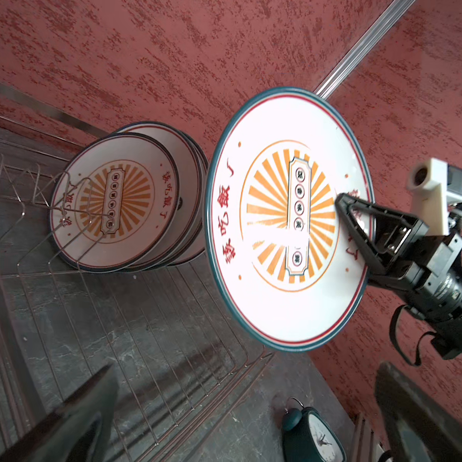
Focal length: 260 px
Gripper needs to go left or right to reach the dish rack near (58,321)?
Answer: left
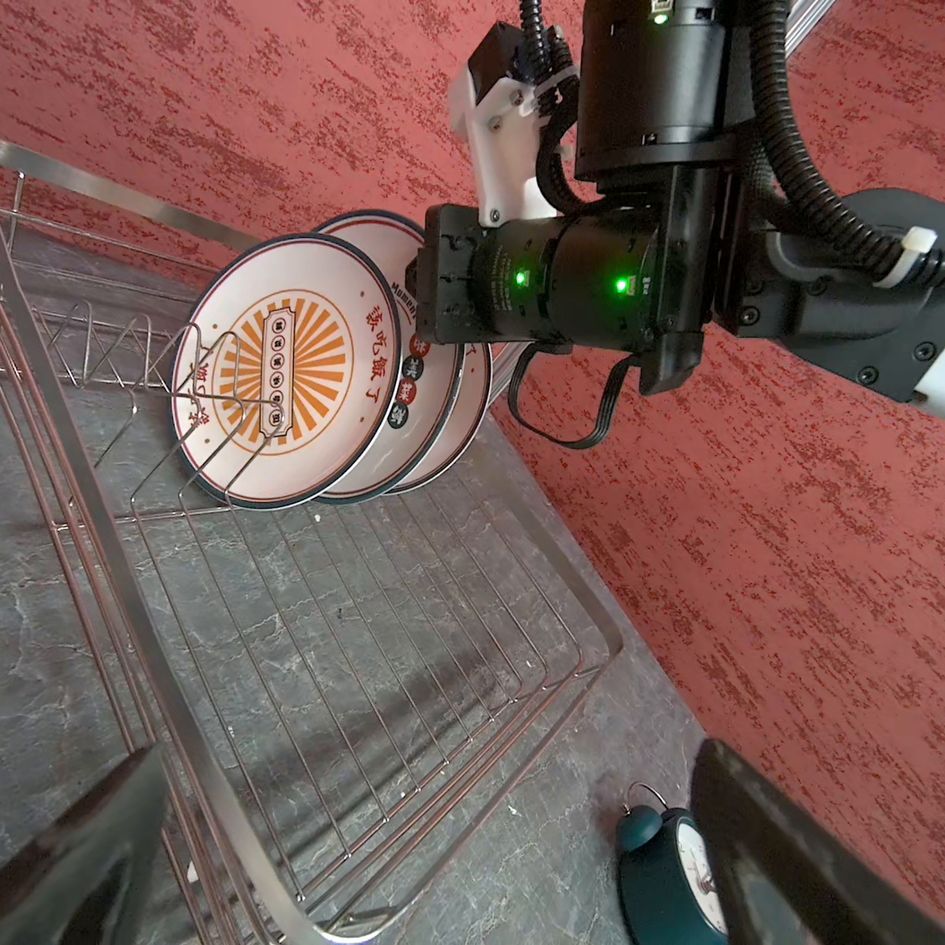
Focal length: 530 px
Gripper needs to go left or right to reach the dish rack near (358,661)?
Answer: left
